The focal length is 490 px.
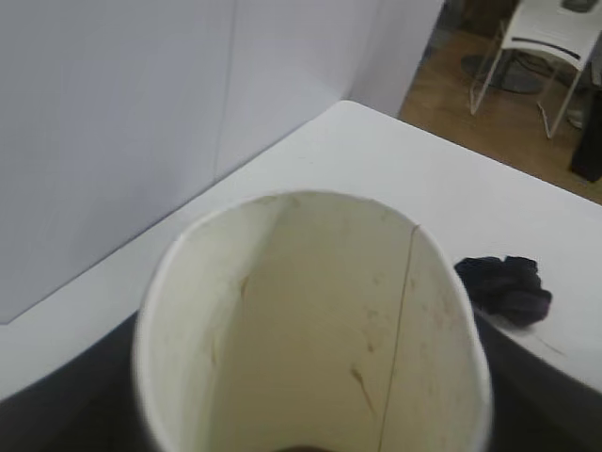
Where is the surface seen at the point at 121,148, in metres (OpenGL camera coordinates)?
(-0.171, 0.060, -0.450)

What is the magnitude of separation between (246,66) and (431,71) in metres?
2.92

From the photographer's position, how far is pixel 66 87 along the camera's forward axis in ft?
1.20

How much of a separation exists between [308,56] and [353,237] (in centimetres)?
61.4

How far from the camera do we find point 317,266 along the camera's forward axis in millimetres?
136

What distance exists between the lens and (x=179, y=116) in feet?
1.65

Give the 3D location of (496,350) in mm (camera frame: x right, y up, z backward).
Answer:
(35, -26, -91)

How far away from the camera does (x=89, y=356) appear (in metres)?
0.09

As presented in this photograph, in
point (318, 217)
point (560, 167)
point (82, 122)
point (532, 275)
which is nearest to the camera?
point (318, 217)

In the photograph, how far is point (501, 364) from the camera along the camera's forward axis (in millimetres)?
86

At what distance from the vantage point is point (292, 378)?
148mm

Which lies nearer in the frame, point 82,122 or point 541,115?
point 82,122

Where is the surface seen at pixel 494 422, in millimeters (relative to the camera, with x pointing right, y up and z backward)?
(33, -37, -86)

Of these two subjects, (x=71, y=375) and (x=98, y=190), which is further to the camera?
(x=98, y=190)

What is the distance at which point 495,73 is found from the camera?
311.3cm

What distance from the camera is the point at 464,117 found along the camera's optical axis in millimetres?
2736

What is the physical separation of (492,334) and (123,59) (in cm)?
38.8

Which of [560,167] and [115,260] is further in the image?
[560,167]

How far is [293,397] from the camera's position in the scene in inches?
5.90

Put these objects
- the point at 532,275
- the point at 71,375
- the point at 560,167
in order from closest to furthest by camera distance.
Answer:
the point at 71,375 → the point at 532,275 → the point at 560,167

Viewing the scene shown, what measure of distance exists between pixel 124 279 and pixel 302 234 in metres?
0.41

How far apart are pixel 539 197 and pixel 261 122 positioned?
0.47 metres

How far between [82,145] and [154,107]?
83 millimetres
